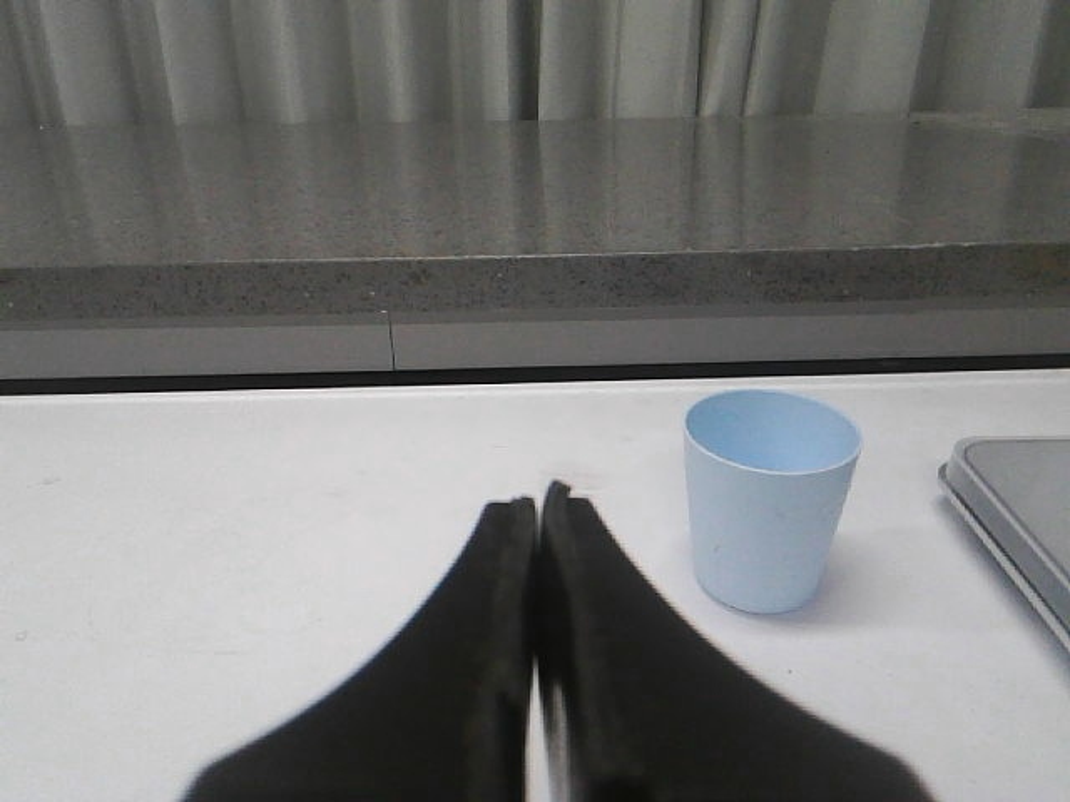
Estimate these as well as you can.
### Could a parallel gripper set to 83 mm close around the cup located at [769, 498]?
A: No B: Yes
B

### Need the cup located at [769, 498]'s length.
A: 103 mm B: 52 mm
A

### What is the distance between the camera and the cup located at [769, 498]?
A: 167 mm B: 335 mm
B

